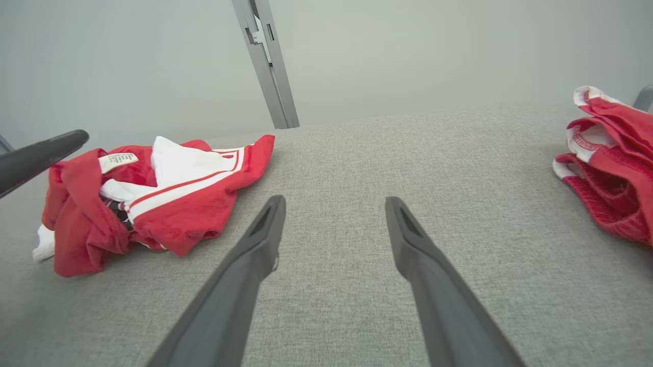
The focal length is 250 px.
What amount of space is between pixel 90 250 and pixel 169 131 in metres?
0.651

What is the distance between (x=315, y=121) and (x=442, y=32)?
37.4 cm

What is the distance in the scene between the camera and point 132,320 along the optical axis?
0.186m

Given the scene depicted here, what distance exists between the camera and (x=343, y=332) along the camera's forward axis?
6.10 inches

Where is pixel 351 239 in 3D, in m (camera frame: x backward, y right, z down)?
(-0.206, 0.023, 0.048)

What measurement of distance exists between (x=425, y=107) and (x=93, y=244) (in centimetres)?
70.0

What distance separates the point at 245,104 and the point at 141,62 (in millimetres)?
283

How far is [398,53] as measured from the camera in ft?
1.955

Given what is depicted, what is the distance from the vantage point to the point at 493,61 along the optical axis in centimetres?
58.6

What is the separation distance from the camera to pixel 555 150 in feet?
0.833

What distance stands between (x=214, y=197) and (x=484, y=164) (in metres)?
0.265

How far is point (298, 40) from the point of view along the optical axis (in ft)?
1.964

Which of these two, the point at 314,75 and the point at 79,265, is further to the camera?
the point at 314,75

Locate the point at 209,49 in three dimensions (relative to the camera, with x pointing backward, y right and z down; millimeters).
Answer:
(-621, -286, -328)

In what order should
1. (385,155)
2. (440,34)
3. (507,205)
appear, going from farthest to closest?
(440,34) > (385,155) > (507,205)

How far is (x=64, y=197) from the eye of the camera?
23.6 cm

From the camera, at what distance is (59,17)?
1.945 feet

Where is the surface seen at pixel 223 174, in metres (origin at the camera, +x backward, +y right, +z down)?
(-0.263, -0.105, -0.008)

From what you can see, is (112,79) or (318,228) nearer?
(318,228)

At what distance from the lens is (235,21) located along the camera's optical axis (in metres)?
0.581

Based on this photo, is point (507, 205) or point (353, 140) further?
point (353, 140)

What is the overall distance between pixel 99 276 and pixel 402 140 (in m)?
0.350

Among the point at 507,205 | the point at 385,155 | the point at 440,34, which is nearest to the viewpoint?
the point at 507,205
